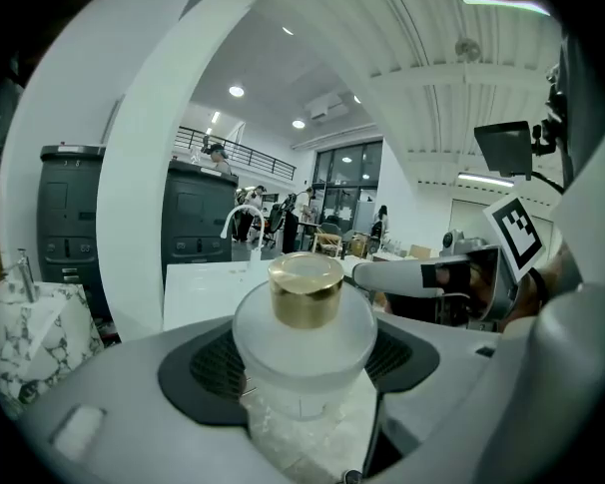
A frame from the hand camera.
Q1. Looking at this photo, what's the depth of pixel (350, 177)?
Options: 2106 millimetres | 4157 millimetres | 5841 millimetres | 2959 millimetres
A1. 5841 millimetres

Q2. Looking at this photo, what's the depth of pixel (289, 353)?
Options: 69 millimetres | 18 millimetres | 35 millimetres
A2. 69 millimetres

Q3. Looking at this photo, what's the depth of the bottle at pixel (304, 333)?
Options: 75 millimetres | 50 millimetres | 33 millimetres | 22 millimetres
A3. 75 millimetres

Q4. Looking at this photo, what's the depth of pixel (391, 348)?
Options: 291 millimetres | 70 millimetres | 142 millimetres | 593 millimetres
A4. 70 millimetres

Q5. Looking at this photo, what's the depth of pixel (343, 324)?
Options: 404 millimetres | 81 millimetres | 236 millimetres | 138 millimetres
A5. 81 millimetres

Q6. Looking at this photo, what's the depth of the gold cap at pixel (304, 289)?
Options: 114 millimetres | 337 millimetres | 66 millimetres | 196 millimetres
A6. 66 millimetres

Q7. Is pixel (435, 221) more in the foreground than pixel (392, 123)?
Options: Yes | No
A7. No

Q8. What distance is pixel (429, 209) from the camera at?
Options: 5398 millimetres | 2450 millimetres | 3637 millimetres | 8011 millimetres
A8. 3637 millimetres

